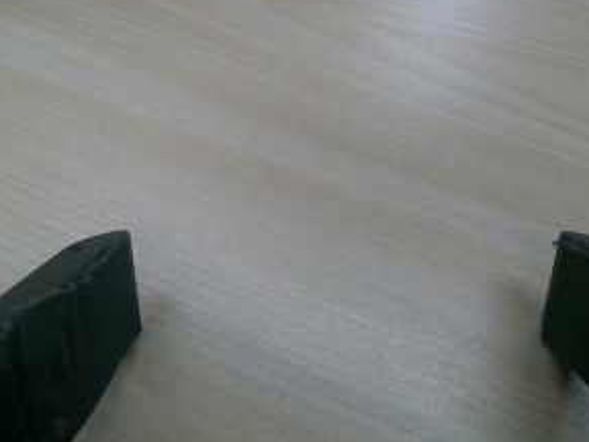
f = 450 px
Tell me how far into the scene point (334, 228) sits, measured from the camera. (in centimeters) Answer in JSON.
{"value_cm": 11.6}
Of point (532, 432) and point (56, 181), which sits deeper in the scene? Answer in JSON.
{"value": "point (56, 181)"}
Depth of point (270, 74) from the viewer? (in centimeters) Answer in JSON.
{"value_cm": 13.8}
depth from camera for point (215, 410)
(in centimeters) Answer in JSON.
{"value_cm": 9.8}
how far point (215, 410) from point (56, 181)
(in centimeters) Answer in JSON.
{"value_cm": 7.6}
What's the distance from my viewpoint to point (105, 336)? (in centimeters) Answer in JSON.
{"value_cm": 7.6}
